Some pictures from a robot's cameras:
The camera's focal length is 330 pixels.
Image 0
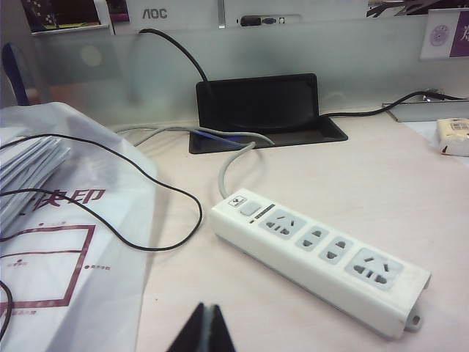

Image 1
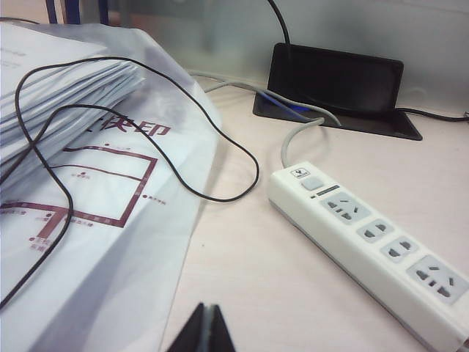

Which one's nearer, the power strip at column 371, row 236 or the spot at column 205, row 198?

power strip at column 371, row 236

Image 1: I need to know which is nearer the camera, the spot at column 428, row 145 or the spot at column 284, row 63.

spot at column 428, row 145

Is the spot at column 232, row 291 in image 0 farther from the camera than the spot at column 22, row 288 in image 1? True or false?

True

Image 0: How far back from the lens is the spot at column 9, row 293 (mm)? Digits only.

258

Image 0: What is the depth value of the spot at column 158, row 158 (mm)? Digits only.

523

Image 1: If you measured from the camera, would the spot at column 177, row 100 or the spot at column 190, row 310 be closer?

spot at column 190, row 310

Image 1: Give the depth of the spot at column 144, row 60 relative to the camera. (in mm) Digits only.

460

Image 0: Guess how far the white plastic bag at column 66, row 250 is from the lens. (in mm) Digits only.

305

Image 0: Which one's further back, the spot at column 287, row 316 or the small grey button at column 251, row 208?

small grey button at column 251, row 208

